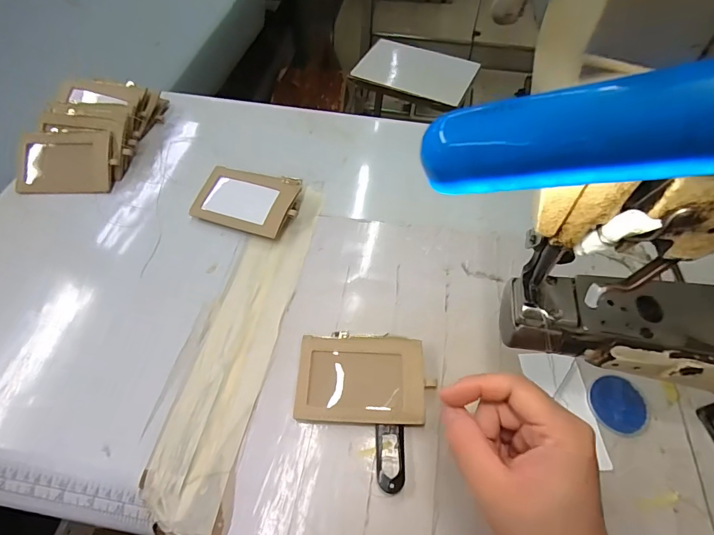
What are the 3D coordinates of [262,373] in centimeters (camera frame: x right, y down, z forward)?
(-8.6, 9.7, 36.2)

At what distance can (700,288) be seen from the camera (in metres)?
0.240

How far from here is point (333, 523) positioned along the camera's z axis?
0.995ft

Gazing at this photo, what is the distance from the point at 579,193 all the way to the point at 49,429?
69.1cm

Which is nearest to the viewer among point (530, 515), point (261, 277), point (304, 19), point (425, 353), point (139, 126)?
point (530, 515)

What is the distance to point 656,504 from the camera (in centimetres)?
30.9

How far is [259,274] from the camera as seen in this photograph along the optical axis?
0.420 meters

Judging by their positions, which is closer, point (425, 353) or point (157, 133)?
point (425, 353)

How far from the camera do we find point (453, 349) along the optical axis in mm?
376

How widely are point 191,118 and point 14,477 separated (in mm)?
501

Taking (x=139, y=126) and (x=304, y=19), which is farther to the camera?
(x=304, y=19)

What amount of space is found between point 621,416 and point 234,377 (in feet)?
1.112

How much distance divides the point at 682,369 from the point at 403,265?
246mm

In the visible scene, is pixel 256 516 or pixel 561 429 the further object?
pixel 256 516

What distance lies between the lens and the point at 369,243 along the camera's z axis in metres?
0.438

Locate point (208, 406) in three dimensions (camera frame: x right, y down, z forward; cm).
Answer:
(-12.9, 12.0, 34.3)

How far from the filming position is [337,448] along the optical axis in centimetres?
32.8

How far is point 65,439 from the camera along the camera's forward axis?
565mm

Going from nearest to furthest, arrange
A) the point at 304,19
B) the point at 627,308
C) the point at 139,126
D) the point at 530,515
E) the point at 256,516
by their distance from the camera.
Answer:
1. the point at 530,515
2. the point at 627,308
3. the point at 256,516
4. the point at 139,126
5. the point at 304,19

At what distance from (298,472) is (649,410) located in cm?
30.6

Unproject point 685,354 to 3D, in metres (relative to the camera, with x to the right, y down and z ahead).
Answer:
(0.185, 0.049, 0.223)

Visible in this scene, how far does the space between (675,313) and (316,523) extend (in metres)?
0.284

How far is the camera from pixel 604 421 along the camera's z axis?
1.108 feet
